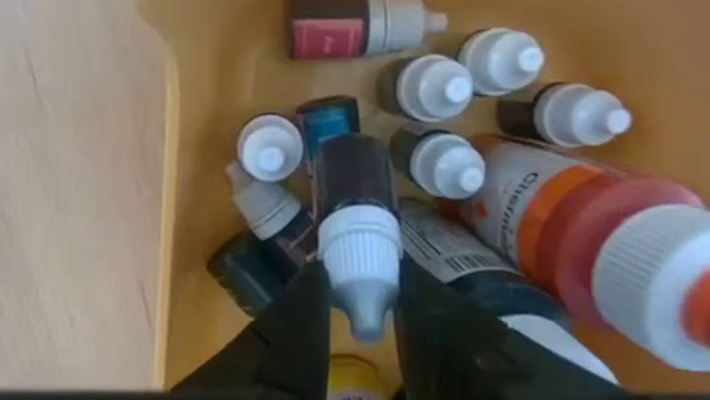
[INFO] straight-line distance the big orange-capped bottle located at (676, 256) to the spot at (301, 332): 7 cm
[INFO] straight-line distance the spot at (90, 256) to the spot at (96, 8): 8 cm
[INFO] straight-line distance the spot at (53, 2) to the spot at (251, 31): 6 cm
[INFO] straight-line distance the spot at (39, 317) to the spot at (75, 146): 7 cm
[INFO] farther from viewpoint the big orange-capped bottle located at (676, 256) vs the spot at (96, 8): the spot at (96, 8)
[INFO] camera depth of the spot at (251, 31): 15 cm
